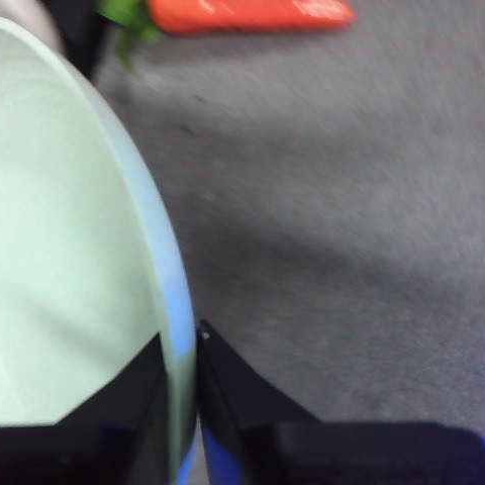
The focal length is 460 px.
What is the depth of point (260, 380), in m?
0.095
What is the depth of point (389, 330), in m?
0.247
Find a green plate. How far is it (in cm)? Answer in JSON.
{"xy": [49, 263], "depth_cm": 19.2}
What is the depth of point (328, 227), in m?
0.268
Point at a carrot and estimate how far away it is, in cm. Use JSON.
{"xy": [176, 15], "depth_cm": 30.6}
